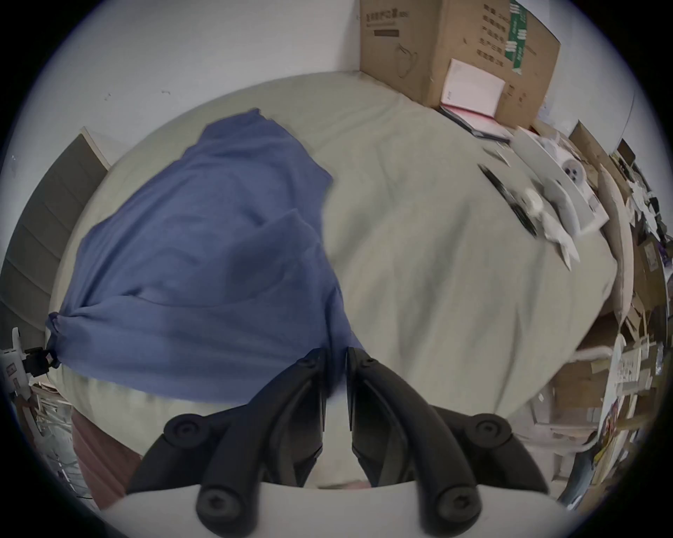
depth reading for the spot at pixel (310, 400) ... 2.7 inches
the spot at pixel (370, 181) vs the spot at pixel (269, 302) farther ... the spot at pixel (370, 181)
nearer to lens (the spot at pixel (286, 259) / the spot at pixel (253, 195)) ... the spot at pixel (286, 259)
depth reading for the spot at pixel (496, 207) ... 7.9 inches
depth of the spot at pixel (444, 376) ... 4.9 inches
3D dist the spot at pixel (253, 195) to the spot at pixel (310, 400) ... 8.2 inches
